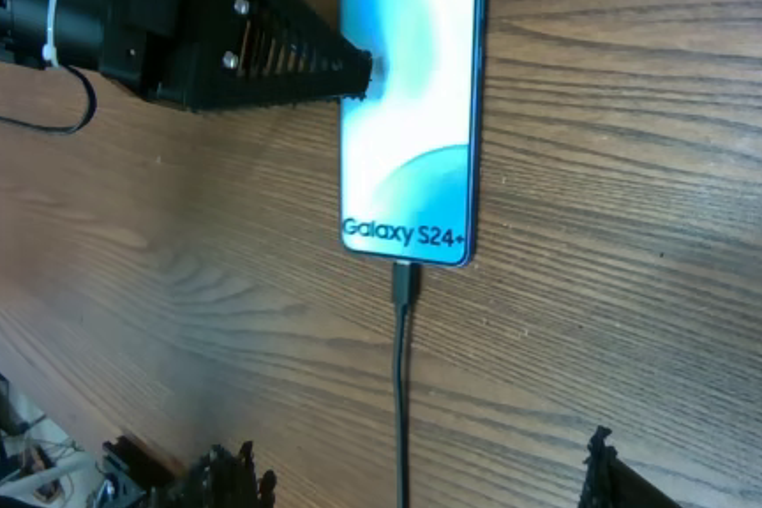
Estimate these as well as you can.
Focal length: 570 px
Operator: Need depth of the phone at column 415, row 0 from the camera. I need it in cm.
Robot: 26.4 centimetres
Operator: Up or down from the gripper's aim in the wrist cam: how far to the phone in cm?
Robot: up 7.6 centimetres
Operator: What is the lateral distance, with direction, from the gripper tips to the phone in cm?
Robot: left 0.5 centimetres
